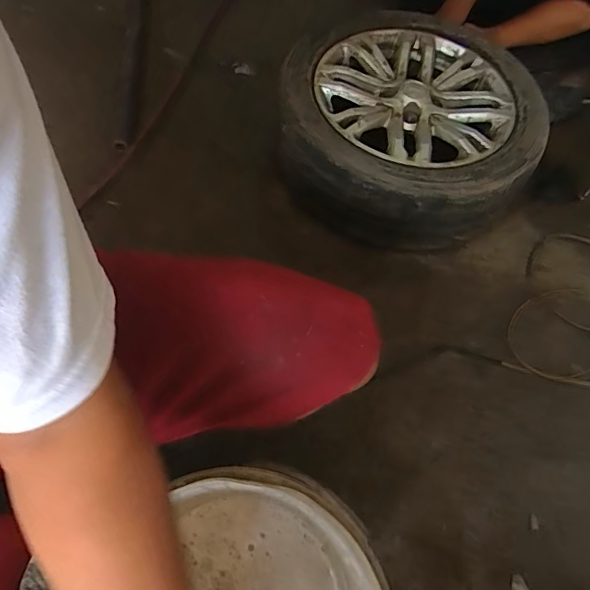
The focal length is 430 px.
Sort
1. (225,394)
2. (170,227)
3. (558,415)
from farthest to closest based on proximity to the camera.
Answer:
(170,227)
(558,415)
(225,394)

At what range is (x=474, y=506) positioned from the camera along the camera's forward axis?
0.708 m

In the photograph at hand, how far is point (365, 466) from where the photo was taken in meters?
0.719

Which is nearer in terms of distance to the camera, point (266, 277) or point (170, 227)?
point (266, 277)

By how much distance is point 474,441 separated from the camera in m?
0.764

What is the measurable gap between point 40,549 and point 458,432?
0.688 m

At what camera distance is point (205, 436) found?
74.7 cm

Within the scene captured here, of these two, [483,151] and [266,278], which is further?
[483,151]

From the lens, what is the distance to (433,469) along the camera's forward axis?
28.80 inches

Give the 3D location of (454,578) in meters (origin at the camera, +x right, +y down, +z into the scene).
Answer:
(0.245, 0.436, 0.654)

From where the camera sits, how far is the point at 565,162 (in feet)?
3.647

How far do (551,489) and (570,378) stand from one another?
209 millimetres

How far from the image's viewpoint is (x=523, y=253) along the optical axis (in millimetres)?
926

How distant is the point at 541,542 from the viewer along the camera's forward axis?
691 millimetres

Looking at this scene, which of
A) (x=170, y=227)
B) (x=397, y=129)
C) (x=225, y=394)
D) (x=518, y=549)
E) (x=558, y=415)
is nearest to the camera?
(x=225, y=394)

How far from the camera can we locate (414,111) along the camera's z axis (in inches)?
34.91

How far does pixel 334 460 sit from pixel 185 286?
1.450 feet

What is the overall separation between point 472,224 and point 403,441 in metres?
0.437

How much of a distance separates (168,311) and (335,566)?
0.394 m

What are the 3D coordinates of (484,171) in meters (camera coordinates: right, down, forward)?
(0.345, -0.225, 0.799)

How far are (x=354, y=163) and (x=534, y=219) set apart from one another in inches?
22.97

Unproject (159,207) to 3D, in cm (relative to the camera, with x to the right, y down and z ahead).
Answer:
(-30.8, -19.8, 97.6)
